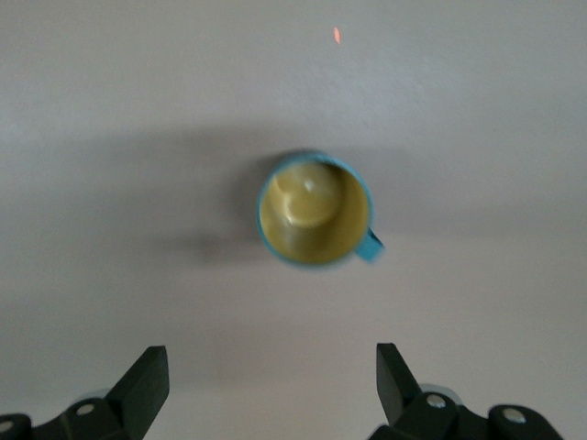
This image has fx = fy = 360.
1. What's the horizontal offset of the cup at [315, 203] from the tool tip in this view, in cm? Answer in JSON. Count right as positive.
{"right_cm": 3.0}
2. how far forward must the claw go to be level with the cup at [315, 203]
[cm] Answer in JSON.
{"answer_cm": 17.6}
